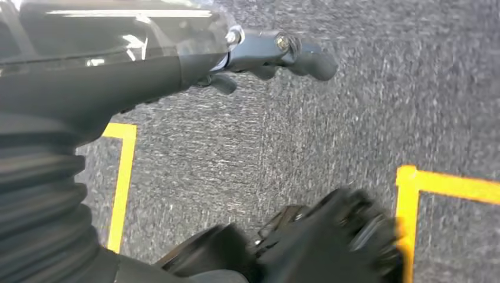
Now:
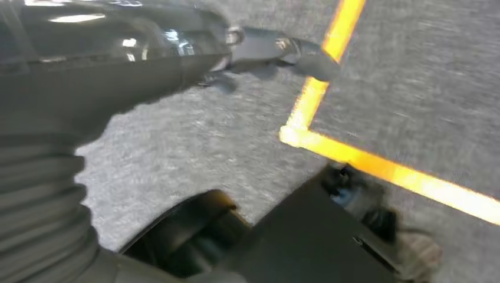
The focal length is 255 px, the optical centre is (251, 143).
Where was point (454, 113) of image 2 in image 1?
[426, 157]
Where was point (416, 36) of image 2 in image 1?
[398, 81]
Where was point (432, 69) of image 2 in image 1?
[410, 114]
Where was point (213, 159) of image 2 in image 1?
[194, 176]
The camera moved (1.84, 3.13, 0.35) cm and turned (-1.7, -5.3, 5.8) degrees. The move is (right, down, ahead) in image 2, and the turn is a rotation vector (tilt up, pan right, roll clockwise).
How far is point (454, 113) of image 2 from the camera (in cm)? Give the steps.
Same point in image 1: (426, 157)
Lens distortion: small
Without the rotation = (426, 157) rotated by (1.7, 5.3, -5.8) degrees = (463, 130)
Parallax in y = 130 - 113 = 17 px
Pixels from centre = 130 - 143 = -13 px
Depth = (focal length × move down - pixels from centre × move ahead) / parallax = (255 × 3.13 - (-13) × 0.35) / 17 = (798.15 - (-4.55)) / 17 = 802.7 / 17 = 47.2 cm
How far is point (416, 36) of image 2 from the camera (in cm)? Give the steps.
Same point in image 1: (398, 81)
Lens distortion: small
Without the rotation = (398, 81) rotated by (1.7, 5.3, -5.8) degrees = (425, 52)
Parallax in y = 52 - 36 = 16 px
Pixels from centre = 52 - 143 = -91 px
Depth = (focal length × move down - pixels from centre × move ahead) / parallax = (255 × 3.13 - (-91) × 0.35) / 16 = (798.15 - (-31.85)) / 16 = 830 / 16 = 51.9 cm
